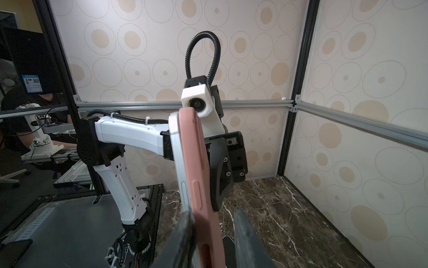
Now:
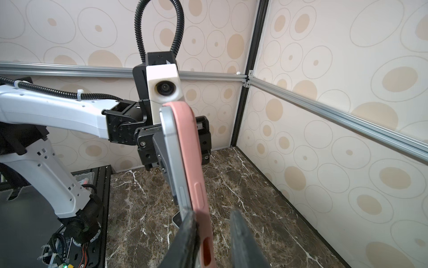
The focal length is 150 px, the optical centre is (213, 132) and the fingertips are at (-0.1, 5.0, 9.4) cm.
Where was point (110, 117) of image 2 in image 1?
[165, 137]
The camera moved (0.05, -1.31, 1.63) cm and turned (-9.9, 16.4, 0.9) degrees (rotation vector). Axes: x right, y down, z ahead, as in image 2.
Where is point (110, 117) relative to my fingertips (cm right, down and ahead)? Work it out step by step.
In image 1: (165, 137)
Lens distortion: small
Corrected for the turn = (165, 137) rotated by (9.9, -16.4, -0.9) degrees = (110, 111)
Disparity in y = 111 - 117 = -6 px, too small to triangulate
Estimated depth ≈ 25.4 cm
Right of the camera ≈ -17.7 cm
Down from the camera ≈ -2.4 cm
From the fingertips = (right, down, depth) - fingertips = (-17.7, -2.4, 25.4) - (-0.1, 5.0, 9.4) = (-17.6, -7.4, 16.0) cm
Between the fingers? no
